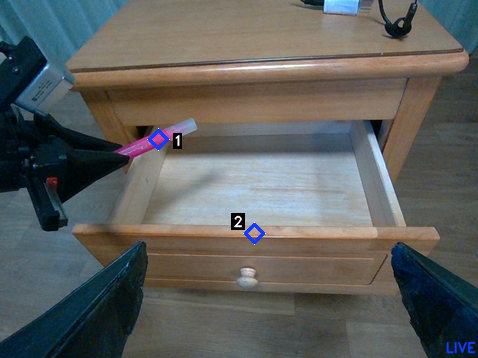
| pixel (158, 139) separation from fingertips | 0.253 meters |
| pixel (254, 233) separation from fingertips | 0.190 meters |
